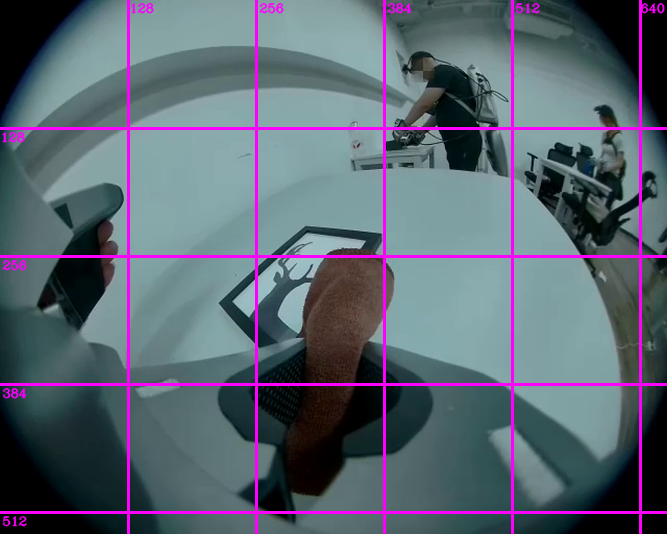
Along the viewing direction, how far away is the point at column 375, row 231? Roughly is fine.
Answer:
about 237 mm
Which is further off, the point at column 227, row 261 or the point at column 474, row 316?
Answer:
the point at column 227, row 261
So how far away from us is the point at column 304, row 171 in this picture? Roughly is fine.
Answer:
about 861 mm
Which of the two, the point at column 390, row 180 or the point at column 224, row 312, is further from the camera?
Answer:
the point at column 390, row 180
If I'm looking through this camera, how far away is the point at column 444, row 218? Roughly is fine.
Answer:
about 223 mm
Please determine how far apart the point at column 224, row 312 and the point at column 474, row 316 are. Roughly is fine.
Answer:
about 284 mm
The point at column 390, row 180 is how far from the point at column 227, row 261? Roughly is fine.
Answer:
about 495 mm
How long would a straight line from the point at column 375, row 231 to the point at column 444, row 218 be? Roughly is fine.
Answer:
about 122 mm
